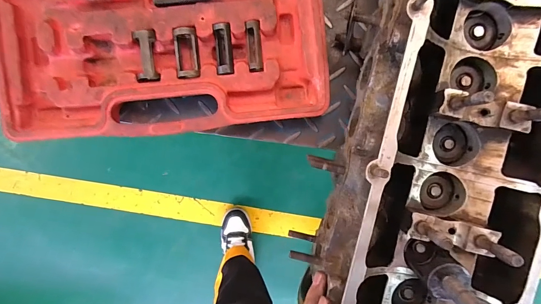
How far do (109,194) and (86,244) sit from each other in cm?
48.7

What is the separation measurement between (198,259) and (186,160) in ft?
1.195

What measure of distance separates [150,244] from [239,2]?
1032 mm

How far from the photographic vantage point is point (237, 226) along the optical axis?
1017 millimetres

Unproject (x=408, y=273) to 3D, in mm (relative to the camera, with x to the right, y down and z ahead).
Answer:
(109, 96, 246)

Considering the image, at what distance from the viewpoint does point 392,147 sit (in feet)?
0.719

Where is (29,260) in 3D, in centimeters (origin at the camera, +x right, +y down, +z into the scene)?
(-103.9, 46.8, 134.7)

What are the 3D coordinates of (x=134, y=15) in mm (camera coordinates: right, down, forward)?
(-138, -139, 316)

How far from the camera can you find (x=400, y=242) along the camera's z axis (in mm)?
246

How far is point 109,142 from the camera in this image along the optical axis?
1024 mm

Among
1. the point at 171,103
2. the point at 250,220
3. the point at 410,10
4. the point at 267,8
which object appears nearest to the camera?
the point at 410,10

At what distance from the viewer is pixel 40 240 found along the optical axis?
131.8cm

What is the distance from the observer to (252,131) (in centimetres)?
35.7

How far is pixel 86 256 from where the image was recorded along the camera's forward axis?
1.432m

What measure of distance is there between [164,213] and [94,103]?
0.815 m

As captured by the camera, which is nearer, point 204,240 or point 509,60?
point 509,60

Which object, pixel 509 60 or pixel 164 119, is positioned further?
pixel 164 119

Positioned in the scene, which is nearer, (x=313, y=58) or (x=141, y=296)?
(x=313, y=58)

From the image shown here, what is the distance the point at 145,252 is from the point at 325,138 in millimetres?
1005

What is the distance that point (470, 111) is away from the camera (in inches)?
8.95

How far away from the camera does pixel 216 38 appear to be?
32.8 centimetres

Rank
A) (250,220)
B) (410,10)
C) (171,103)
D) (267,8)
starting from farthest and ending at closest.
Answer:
(250,220), (171,103), (267,8), (410,10)

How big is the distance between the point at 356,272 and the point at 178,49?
0.270 metres
